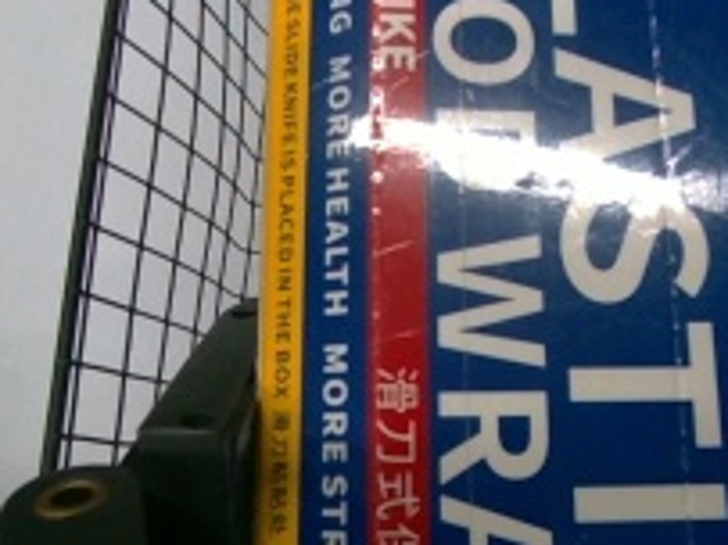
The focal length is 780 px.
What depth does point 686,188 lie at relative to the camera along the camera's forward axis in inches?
2.55

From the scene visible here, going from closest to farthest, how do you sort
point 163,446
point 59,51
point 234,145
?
point 163,446 < point 234,145 < point 59,51

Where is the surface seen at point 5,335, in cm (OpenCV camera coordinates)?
(-10.9, 1.9, 25.0)

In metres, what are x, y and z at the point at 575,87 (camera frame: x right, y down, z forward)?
(0.019, -0.016, 0.067)

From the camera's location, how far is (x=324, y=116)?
7.0 centimetres

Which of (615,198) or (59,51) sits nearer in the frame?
(615,198)

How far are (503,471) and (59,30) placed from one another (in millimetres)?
260

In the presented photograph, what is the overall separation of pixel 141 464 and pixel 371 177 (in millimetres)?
30

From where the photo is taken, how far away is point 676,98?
0.219 feet

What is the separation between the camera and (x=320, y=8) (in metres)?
0.07

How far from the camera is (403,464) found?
0.203 feet

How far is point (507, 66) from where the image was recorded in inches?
2.69

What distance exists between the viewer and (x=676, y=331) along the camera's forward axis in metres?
0.06

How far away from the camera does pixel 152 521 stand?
63mm

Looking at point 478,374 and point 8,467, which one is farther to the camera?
point 8,467

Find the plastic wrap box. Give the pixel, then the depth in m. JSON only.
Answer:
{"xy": [539, 292], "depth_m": 0.064}
